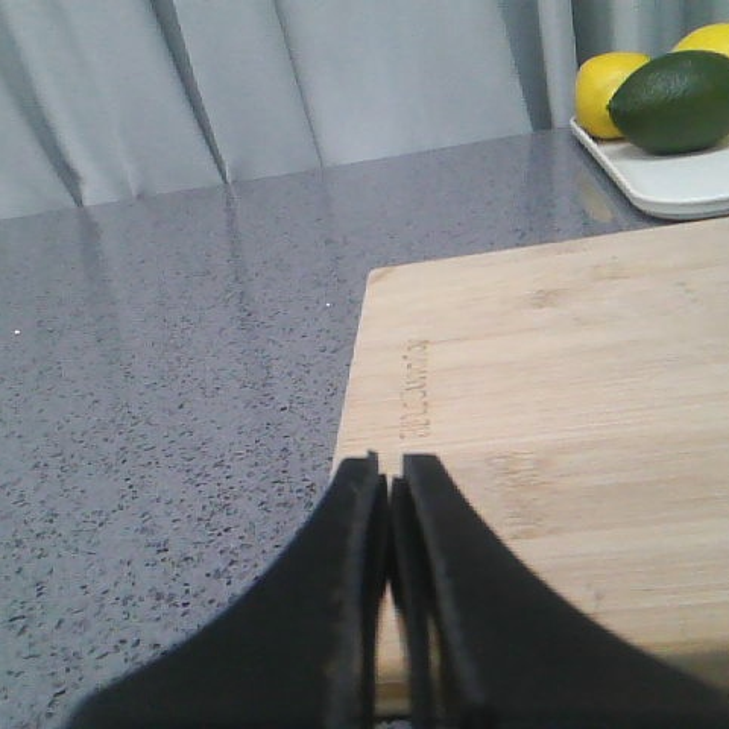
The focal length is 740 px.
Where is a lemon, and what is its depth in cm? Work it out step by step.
Pixel: (602, 75)
Edge pixels: (590, 133), (617, 52)
Span in the image = sqrt((617 - 590)^2 + (133 - 52)^2) = 85 px
Real span ≈ 6.0 cm
Depth = focal length * real span / span in the image = 740 * 6.0 / 85 = 52.2 cm
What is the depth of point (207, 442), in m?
0.288
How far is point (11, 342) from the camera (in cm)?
42.2
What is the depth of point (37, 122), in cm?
64.8
